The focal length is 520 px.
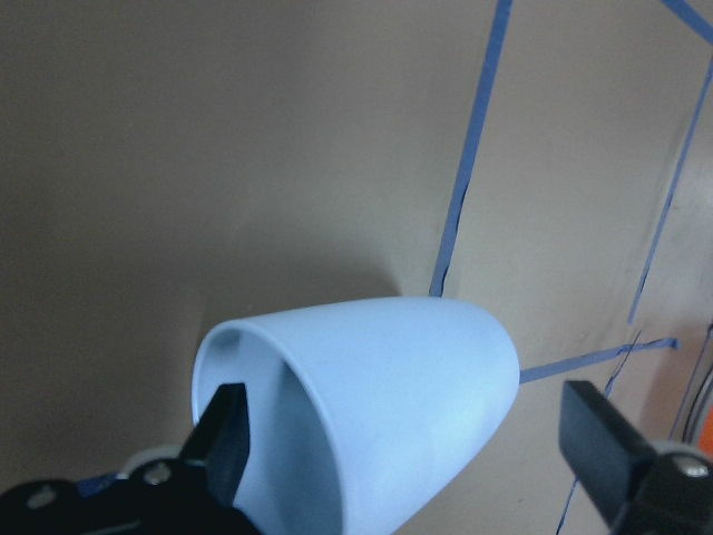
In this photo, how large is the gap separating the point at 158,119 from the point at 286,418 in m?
0.106

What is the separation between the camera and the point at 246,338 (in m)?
0.169

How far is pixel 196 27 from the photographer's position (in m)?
0.151

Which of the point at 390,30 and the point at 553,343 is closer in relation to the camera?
the point at 390,30

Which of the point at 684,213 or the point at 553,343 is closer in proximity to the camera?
the point at 553,343

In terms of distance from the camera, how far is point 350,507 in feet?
0.423

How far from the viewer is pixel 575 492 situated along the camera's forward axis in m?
0.459

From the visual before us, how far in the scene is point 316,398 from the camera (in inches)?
5.13

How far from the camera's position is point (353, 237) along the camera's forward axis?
211 mm

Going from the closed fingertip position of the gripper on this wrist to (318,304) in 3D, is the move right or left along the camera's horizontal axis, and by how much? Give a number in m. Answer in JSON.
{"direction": "left", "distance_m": 0.031}

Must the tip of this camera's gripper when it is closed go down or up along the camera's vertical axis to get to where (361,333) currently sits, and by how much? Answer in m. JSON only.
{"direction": "up", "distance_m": 0.018}

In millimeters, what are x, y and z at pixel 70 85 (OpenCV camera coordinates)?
(-77, -47, 136)

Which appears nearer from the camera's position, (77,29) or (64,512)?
(64,512)

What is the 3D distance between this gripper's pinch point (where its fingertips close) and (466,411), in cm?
2.5

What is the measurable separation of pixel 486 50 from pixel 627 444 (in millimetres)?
176

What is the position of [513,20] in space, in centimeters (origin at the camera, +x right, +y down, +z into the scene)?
(6.6, -10.9, 23.1)

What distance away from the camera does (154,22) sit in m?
0.144

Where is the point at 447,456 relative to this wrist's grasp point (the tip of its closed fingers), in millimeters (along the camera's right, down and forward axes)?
(14, 20, 2)

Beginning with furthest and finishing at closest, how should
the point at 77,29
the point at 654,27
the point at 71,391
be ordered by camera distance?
the point at 654,27, the point at 71,391, the point at 77,29

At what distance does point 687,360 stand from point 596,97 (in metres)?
0.393

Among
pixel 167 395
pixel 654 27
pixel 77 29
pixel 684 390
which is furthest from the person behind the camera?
pixel 684 390

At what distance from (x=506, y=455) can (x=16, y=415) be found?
29.4 cm

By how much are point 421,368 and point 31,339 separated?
0.113 metres

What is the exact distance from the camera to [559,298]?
0.334 metres

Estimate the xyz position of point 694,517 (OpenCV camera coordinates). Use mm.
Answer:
(52, 40, 83)

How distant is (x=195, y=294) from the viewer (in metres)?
0.175

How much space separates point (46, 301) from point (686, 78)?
1.308 ft
